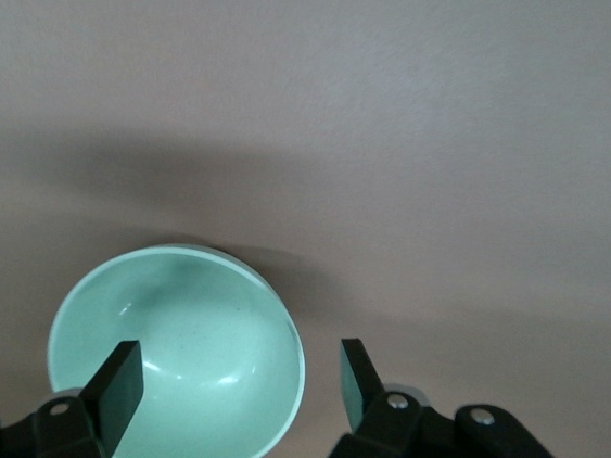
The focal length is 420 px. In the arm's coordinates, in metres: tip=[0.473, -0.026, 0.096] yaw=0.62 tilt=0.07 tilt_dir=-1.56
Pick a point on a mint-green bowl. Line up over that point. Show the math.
Mint-green bowl: pixel (221, 350)
Spot straight below the gripper: (257, 267)
Error right in the picture ~ -0.022 m
Error up in the picture ~ -0.052 m
Picture right, in the arm's axes = (cos(yaw), sin(yaw)) = (cos(0.62), sin(0.62)) = (0.814, 0.581)
Picture up, in the arm's axes = (-sin(yaw), cos(yaw)) = (-0.581, 0.814)
Move = error right * picture right + error up * picture up = -0.022 * (0.814, 0.581) + (-0.052) * (-0.581, 0.814) = (0.012, -0.055) m
Goal = tip + move = (0.473, -0.026) + (0.012, -0.055) = (0.485, -0.081) m
Length of the move = sqrt(0.012**2 + (-0.055)**2) = 0.056 m
Lined up already (within 0.02 m)? 0.056 >= 0.02, so no
